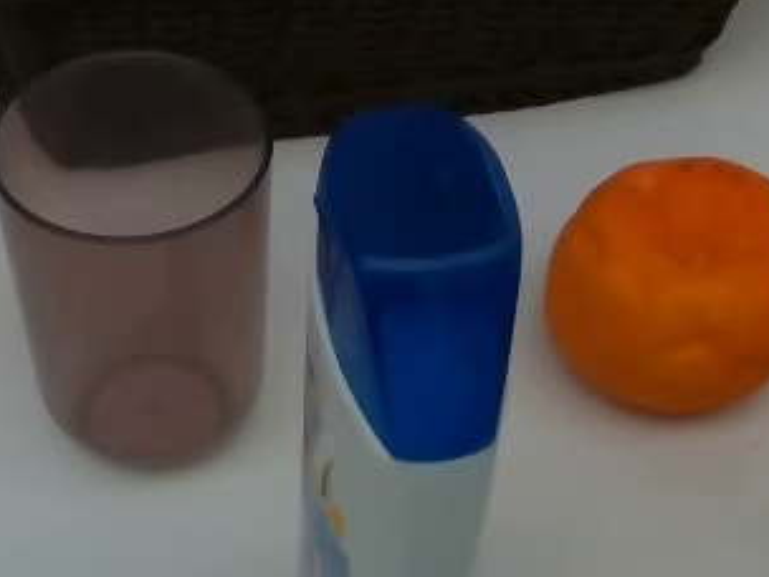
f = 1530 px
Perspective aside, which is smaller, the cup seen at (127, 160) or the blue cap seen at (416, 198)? blue cap
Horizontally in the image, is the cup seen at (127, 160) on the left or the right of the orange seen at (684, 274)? left
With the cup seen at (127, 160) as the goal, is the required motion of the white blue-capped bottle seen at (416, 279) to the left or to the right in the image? left
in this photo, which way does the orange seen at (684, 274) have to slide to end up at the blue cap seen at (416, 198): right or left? left
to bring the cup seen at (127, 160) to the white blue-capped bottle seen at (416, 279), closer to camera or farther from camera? closer
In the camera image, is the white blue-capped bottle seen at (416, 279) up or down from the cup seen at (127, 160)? down
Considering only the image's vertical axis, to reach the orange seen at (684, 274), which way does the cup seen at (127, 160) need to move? down
